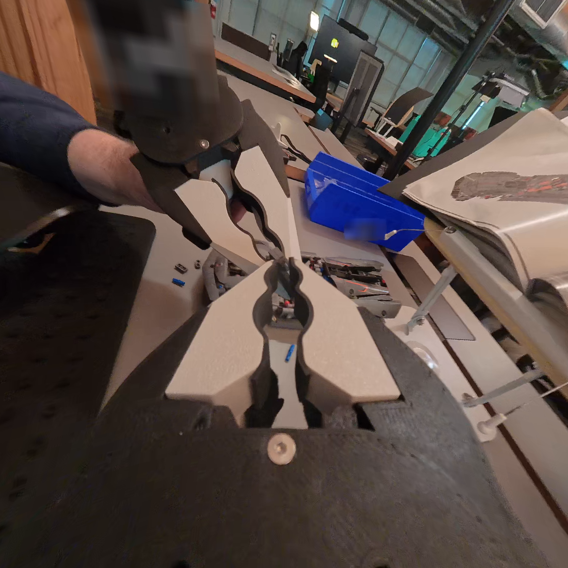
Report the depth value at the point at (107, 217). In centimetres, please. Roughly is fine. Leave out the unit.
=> 32
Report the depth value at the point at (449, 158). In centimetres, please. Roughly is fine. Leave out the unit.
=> 43
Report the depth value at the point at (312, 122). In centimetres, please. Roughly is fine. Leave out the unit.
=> 136
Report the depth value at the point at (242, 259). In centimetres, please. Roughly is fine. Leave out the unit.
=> 16
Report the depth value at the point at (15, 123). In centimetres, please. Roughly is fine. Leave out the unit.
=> 22
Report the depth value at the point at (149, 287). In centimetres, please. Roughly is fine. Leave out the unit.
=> 30
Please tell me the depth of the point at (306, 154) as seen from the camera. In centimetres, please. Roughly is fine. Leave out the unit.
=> 84
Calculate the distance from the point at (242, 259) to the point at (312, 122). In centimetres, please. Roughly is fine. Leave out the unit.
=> 152
